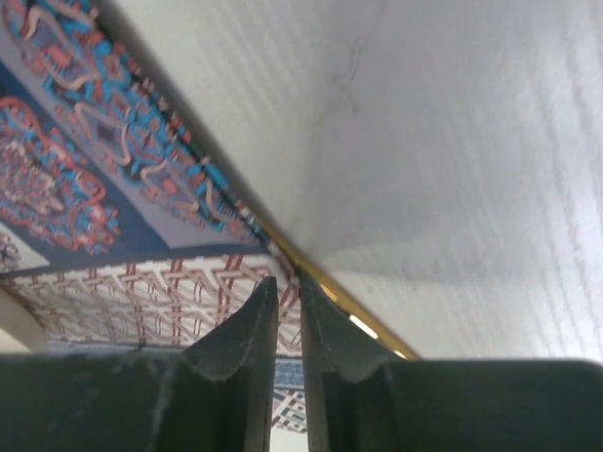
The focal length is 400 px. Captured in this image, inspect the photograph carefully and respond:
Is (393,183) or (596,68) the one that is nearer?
(596,68)

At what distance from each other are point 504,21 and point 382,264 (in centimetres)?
8.4

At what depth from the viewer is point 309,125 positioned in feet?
0.366

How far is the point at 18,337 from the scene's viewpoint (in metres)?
0.292

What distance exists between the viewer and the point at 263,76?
0.346 ft

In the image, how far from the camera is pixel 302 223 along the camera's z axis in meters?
0.141

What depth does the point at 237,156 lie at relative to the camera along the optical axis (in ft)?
0.421

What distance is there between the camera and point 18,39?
121 mm

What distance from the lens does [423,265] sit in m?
0.136

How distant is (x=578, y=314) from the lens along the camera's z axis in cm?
12.9

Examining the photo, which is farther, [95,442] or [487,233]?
[487,233]

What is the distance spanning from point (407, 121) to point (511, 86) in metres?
0.024

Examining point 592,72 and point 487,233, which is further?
point 487,233

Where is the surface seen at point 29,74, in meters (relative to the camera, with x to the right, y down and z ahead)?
(-0.090, -0.050, 0.130)

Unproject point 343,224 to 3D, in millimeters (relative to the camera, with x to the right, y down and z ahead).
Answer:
(14, 0, 135)

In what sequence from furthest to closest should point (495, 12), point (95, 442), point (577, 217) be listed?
point (577, 217) → point (495, 12) → point (95, 442)

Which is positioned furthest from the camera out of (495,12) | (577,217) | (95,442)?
(577,217)

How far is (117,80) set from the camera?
0.120 m

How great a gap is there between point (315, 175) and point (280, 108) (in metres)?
0.024

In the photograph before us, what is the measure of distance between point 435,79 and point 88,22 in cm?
9.3

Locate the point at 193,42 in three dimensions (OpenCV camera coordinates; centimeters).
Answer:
(-2.8, -4.8, 10.5)

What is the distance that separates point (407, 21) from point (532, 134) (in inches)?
1.54

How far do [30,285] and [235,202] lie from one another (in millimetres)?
222
